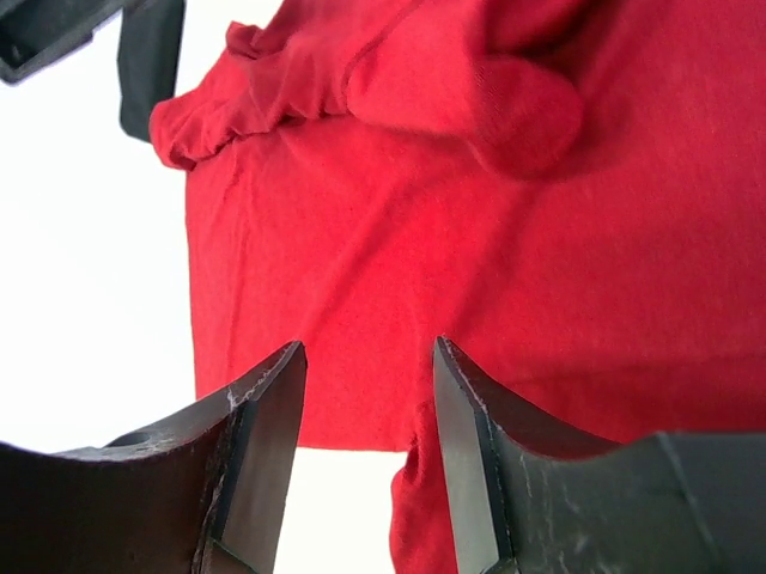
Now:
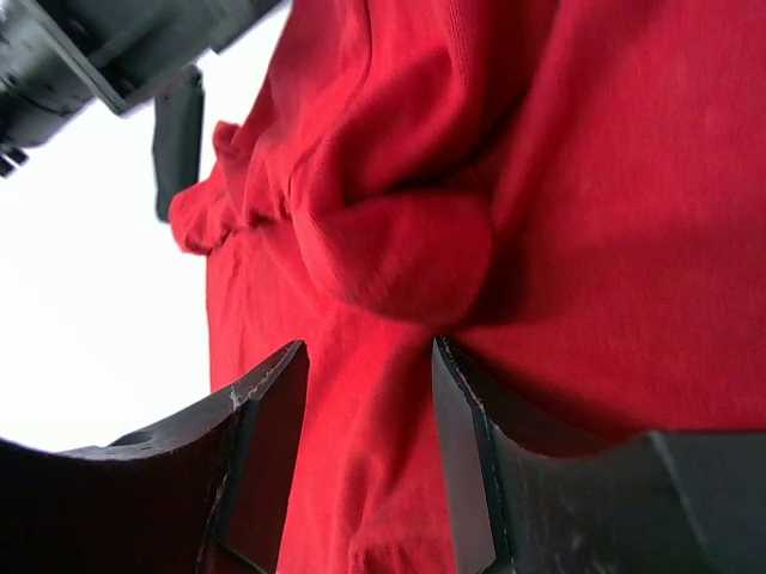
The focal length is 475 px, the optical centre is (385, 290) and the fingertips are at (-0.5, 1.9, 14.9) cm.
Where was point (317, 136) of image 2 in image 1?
[384, 26]
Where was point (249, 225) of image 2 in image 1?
[271, 125]
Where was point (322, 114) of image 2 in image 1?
[387, 9]
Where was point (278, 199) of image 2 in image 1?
[321, 94]
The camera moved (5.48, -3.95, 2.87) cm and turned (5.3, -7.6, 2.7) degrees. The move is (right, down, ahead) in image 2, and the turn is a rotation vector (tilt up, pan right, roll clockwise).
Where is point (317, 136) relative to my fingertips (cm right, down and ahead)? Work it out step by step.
Match in image 1: (384, 26)
Lens distortion: small
Corrected for the turn = (384, 26) rotated by (-5.3, 7.6, -2.7) degrees = (435, 78)
Disparity in x = 435 - 317 = 118 px
Pixels from centre = 435 - 385 = 50 px
Depth = (focal length * move right - pixels from centre * move ahead) / disparity = (475 * 5.48 - 50 * 2.87) / 118 = (2603 - 143.5) / 118 = 2459.5 / 118 = 20.8 cm
Right of the camera = (x - centre x) * depth / focal length = (317 - 385) * 20.8 / 475 = -3.0 cm
Down from the camera = (y - centre y) * depth / focal length = (136 - 290) * 20.8 / 475 = -6.7 cm
Offset = (right, down, depth) - fingertips = (-3.0, -6.7, 20.8) - (-0.5, 1.9, 14.9) = (-2.5, -8.6, 5.9) cm
Would closing now pinch that exact spot? no
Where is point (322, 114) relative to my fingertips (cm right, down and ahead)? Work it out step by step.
Match in image 1: (387, 9)
Lens distortion: small
Corrected for the turn = (387, 9) rotated by (-5.3, 7.6, -2.7) degrees = (437, 62)
Disparity in x = 437 - 322 = 115 px
Pixels from centre = 437 - 385 = 52 px
Depth = (focal length * move right - pixels from centre * move ahead) / disparity = (475 * 5.48 - 52 * 2.87) / 115 = (2603 - 149.24) / 115 = 2453.76 / 115 = 21.3 cm
Right of the camera = (x - centre x) * depth / focal length = (322 - 385) * 21.3 / 475 = -2.8 cm
Down from the camera = (y - centre y) * depth / focal length = (114 - 290) * 21.3 / 475 = -7.9 cm
Offset = (right, down, depth) - fingertips = (-2.8, -7.9, 21.3) - (-0.5, 1.9, 14.9) = (-2.3, -9.8, 6.4) cm
Would closing now pinch that exact spot? no
